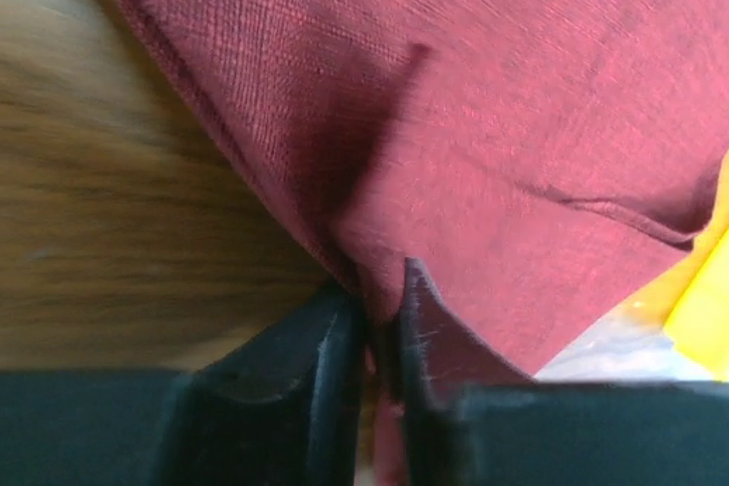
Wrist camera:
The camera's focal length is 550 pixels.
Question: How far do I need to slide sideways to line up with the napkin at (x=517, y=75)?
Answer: Just about 3.8cm to the right.

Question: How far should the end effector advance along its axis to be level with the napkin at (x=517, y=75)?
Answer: Roughly 4.5cm.

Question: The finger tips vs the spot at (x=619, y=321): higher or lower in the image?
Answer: In the image, the finger tips appear higher than the spot at (x=619, y=321).

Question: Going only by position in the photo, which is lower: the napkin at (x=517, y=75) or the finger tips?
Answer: The finger tips are lower in the photo.

